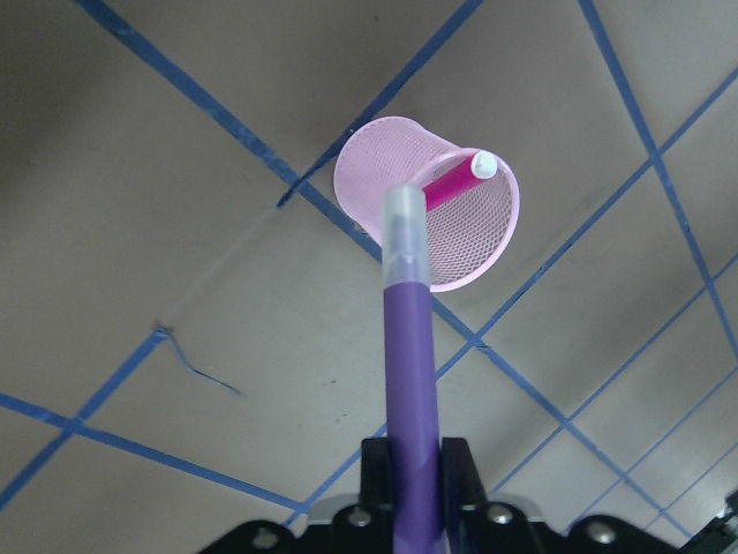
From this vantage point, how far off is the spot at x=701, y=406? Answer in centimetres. 81
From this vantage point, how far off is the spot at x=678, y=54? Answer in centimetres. 45
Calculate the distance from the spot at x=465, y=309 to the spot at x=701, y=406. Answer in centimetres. 55
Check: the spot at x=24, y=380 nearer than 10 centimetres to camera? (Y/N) N
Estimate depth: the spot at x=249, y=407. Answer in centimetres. 45
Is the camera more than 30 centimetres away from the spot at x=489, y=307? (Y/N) Y
